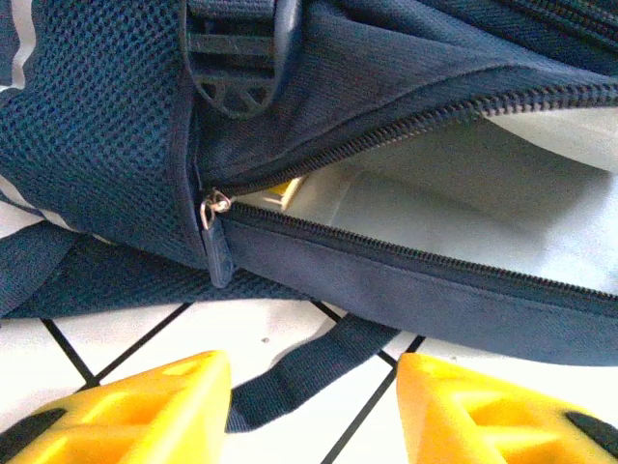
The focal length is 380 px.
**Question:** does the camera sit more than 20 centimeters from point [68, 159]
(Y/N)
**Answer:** N

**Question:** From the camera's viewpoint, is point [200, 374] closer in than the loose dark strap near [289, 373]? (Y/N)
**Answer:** Y

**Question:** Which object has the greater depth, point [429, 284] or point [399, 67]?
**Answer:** point [429, 284]

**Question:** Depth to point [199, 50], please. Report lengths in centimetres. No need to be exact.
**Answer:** around 10 centimeters

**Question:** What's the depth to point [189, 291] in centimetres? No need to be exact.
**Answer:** around 19 centimeters

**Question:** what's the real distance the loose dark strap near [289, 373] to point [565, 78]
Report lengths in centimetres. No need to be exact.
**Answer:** around 15 centimeters

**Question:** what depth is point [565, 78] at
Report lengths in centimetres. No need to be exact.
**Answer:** around 8 centimeters

